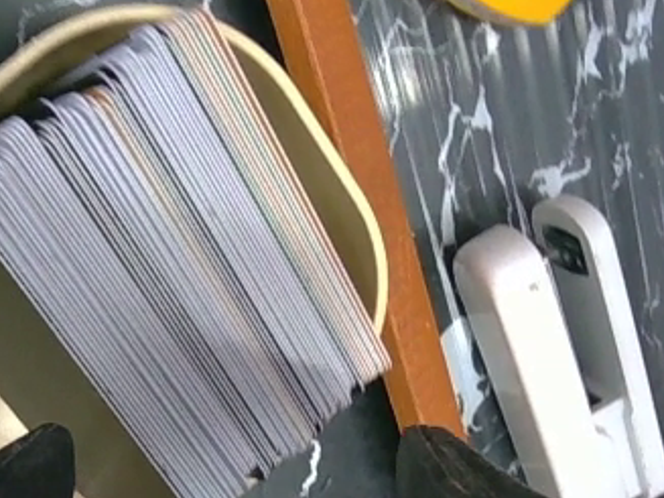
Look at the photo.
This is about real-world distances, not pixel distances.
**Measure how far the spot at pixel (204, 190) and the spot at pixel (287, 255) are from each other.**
About 0.022 m.

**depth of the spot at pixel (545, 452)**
About 0.240 m.

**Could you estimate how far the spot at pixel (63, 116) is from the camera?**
About 0.137 m.

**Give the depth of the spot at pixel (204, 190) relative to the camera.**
About 0.151 m.

